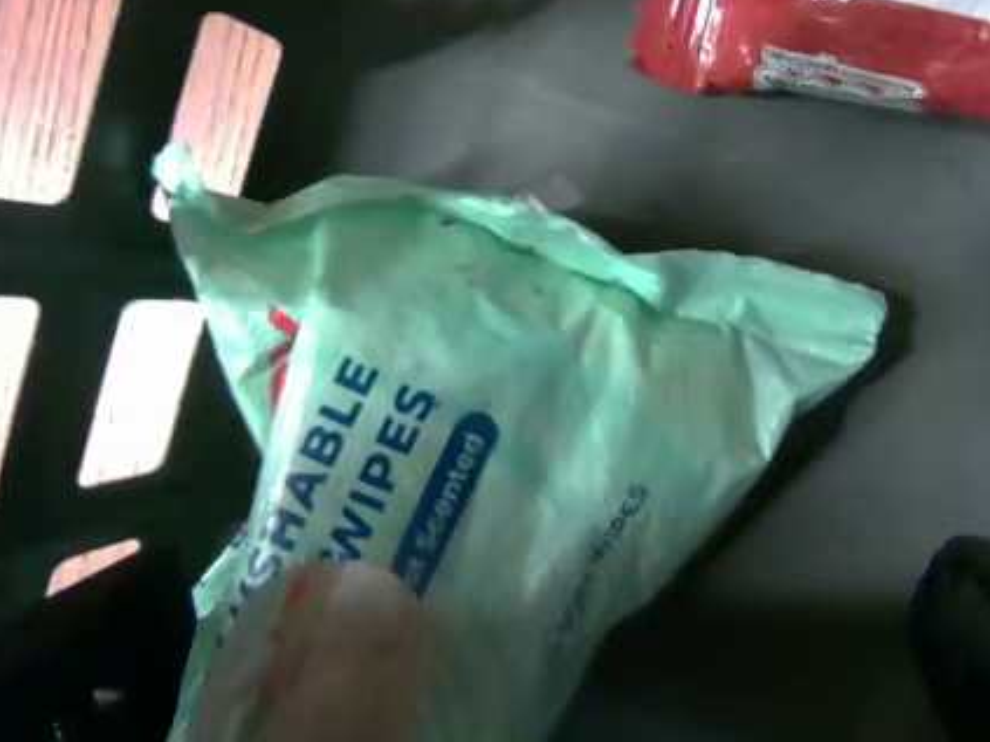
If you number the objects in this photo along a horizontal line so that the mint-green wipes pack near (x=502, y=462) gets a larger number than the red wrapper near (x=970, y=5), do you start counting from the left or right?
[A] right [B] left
A
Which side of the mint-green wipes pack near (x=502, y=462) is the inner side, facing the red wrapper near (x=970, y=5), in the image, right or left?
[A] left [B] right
B
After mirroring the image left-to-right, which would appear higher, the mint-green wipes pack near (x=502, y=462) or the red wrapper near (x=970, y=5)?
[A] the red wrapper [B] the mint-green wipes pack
A
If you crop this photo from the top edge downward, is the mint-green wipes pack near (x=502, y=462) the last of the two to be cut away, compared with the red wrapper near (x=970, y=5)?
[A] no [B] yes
B
